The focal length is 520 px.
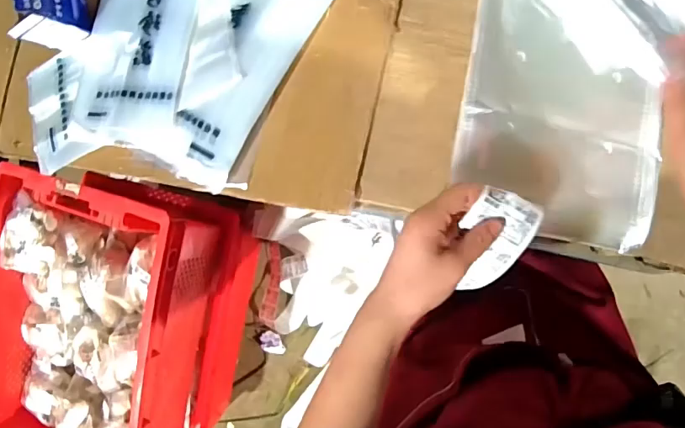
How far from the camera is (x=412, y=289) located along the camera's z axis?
376 mm

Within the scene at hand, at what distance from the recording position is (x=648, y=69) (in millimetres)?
443

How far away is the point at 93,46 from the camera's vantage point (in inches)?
21.40

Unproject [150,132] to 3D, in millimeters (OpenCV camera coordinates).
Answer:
(-208, -90, 526)

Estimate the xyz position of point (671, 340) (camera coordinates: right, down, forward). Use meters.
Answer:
(0.993, 0.369, 1.307)

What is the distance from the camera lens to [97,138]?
0.538 m

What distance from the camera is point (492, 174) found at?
0.490m

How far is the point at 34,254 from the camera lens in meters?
0.828

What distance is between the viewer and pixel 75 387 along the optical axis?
38.00 inches

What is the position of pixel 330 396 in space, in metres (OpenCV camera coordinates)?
(-0.011, 0.134, 0.367)

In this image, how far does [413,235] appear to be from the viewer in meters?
0.391

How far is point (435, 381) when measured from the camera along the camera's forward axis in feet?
1.635
